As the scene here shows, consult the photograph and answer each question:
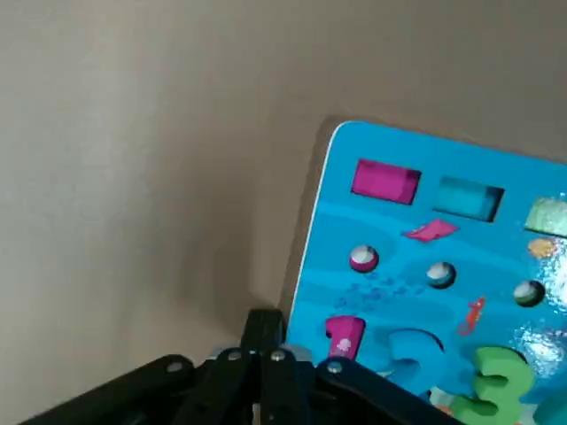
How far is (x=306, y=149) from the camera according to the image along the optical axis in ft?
0.46

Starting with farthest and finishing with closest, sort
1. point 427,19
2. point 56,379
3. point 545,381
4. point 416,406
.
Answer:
point 56,379
point 545,381
point 427,19
point 416,406

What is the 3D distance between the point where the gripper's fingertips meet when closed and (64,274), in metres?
0.10

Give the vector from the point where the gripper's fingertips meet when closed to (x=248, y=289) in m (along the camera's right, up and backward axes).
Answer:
(-0.008, 0.018, -0.001)

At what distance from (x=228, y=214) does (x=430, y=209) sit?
0.274 feet

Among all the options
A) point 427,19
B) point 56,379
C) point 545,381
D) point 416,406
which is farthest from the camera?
point 56,379

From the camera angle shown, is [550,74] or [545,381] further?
[545,381]

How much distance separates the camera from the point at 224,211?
148mm

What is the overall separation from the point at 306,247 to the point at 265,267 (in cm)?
2.3

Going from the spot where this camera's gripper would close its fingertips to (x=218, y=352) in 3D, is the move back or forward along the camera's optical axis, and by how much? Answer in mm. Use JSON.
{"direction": "back", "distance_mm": 33}

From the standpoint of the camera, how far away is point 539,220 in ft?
0.45

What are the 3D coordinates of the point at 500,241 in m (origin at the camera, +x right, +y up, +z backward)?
(0.089, -0.010, -0.140)

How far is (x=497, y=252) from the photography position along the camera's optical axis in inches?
5.56

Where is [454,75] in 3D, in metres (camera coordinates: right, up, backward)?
(0.064, 0.054, -0.130)

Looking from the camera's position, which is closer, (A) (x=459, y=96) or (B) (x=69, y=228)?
(A) (x=459, y=96)

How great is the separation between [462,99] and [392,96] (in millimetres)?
27

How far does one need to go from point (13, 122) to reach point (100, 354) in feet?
0.38

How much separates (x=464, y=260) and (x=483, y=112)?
0.06 meters

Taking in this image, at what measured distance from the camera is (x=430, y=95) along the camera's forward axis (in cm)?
13.2

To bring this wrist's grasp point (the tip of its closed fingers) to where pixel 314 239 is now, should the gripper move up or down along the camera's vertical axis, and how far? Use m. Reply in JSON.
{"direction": "up", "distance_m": 0.042}

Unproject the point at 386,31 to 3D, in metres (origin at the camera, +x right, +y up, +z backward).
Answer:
(0.038, 0.070, -0.128)

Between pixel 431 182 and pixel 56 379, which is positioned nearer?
pixel 431 182

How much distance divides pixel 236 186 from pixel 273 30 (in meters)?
0.06

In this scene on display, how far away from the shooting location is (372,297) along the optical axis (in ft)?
0.48

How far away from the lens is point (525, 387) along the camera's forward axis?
147mm

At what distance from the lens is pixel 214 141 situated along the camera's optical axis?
0.14 m

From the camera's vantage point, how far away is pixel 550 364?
15.2 cm
